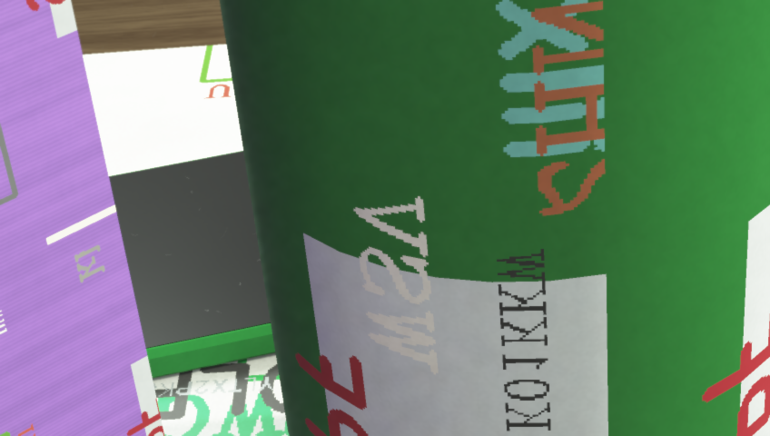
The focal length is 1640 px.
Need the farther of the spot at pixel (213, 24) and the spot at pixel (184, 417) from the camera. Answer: the spot at pixel (213, 24)
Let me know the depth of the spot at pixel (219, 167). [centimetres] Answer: 41.5 cm
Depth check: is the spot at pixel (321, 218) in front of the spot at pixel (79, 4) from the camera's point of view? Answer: yes
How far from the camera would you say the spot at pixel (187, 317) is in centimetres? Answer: 36.4 cm
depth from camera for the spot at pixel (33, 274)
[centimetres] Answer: 19.5 cm
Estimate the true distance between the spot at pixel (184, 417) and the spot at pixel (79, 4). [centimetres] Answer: 173.7 cm
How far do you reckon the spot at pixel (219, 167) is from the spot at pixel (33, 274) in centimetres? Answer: 22.1 cm
